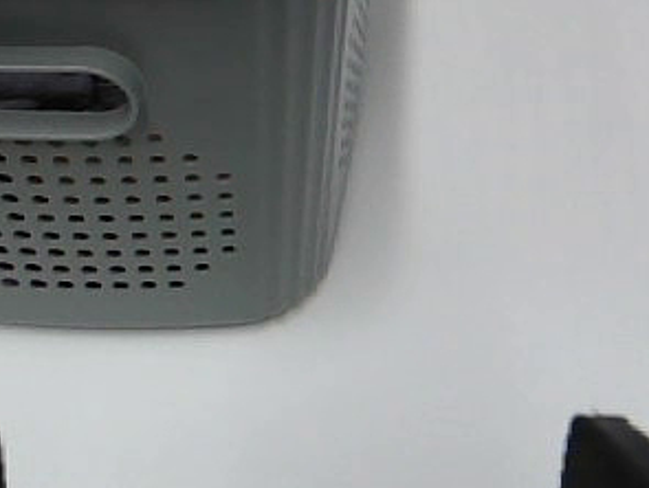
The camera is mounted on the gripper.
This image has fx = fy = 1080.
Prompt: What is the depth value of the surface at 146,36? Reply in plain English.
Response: Maybe 29 cm.

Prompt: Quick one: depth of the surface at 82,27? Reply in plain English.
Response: It's 29 cm away.

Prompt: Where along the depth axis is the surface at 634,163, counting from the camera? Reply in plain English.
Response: Looks like 49 cm.

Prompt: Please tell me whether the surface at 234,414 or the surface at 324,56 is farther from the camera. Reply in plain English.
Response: Farther: the surface at 234,414

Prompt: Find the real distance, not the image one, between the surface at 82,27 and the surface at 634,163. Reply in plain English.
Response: approx 29 cm

